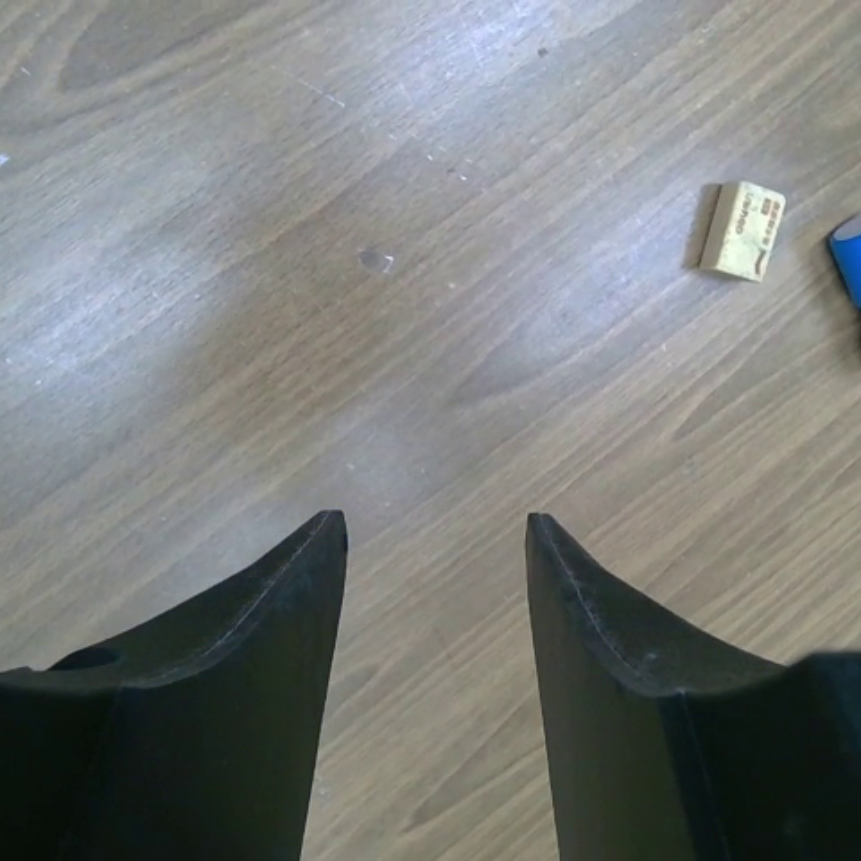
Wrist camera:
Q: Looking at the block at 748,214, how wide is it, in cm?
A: 2.3 cm
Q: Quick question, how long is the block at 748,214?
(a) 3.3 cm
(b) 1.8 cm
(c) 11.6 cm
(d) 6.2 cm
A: (a) 3.3 cm
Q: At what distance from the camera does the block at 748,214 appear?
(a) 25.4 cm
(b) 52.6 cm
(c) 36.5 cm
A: (a) 25.4 cm
